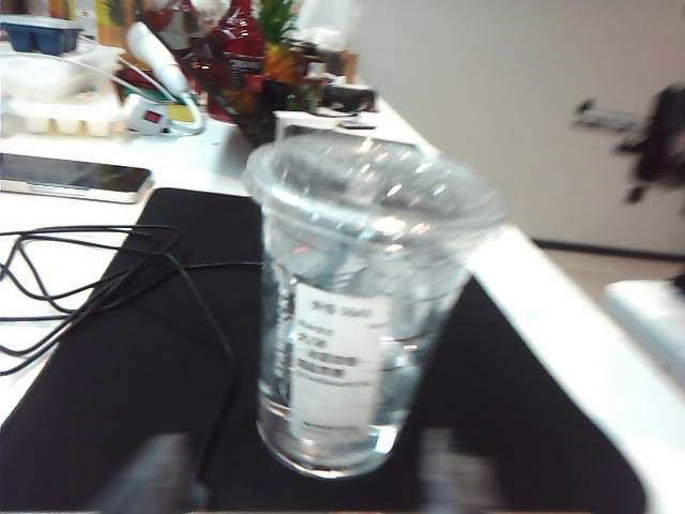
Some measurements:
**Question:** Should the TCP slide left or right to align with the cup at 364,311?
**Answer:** right

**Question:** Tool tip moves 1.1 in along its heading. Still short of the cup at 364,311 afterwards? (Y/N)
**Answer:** Y

